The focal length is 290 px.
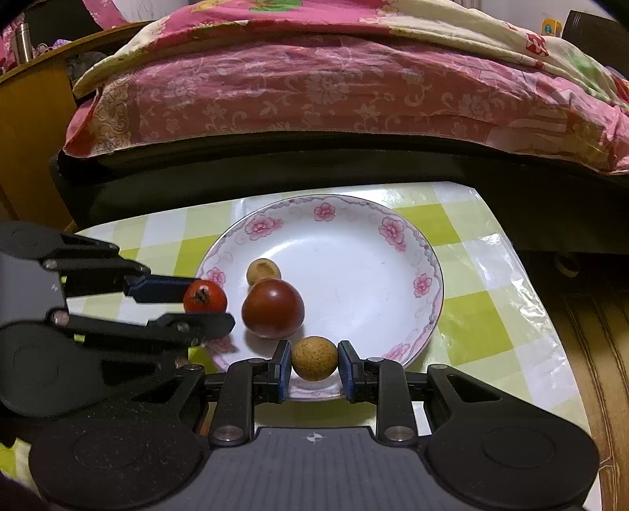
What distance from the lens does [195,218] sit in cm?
30.4

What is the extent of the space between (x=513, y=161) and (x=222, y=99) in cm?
34.1

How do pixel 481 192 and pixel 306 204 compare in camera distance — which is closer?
pixel 306 204

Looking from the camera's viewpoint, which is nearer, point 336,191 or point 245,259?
point 245,259

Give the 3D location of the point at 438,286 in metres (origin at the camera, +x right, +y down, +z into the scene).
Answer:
(0.083, 0.006, 0.186)

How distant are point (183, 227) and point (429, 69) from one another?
1.033 ft

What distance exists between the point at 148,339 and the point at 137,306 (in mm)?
161

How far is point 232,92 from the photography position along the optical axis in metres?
0.251

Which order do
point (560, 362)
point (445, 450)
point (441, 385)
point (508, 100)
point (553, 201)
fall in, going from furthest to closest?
point (553, 201)
point (508, 100)
point (560, 362)
point (441, 385)
point (445, 450)

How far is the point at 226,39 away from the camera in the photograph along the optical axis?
0.234 meters

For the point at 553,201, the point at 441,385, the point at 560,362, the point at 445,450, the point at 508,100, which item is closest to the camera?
the point at 445,450

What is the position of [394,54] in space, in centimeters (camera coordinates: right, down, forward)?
(7.9, -22.8, 22.5)

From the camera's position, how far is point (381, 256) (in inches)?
9.33

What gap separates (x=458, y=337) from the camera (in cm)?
19.4

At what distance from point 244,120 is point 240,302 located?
193mm

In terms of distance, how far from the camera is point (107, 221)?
1.137 ft

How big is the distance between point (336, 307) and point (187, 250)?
0.166 meters

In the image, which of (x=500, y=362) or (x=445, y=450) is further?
(x=500, y=362)

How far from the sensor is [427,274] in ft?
0.659

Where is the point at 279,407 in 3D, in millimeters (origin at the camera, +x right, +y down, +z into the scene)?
(-24, 85, 178)

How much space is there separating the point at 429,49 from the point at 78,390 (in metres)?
0.383

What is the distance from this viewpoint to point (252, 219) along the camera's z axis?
25.2cm

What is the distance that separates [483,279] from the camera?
22.2 centimetres
